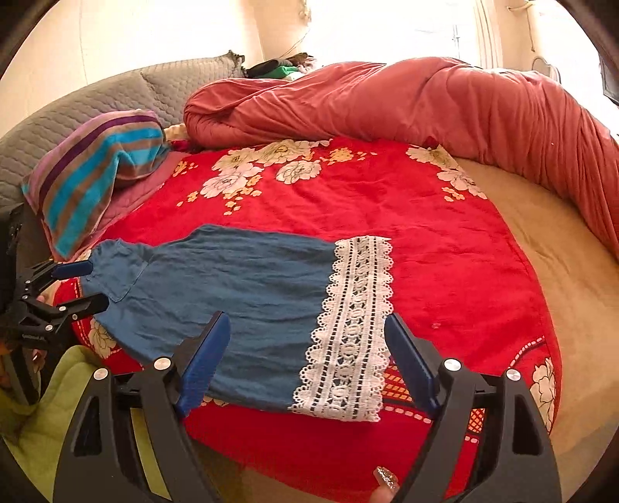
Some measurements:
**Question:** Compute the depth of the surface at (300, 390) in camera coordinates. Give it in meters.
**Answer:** Measured from the camera, the surface at (300, 390) is 0.168 meters away.

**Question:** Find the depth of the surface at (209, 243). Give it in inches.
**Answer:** From the lens, the surface at (209, 243) is about 13.4 inches away.

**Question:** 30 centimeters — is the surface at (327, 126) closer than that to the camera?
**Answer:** no

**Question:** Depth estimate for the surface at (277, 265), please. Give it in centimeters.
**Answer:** From the viewpoint of this photo, the surface at (277, 265) is 28.8 centimeters away.

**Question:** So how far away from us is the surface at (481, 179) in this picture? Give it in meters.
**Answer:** Seen from the camera, the surface at (481, 179) lies at a depth of 0.417 meters.

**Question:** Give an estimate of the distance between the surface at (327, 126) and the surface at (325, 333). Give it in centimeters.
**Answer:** Taking depth into account, the surface at (327, 126) and the surface at (325, 333) are 60.5 centimeters apart.

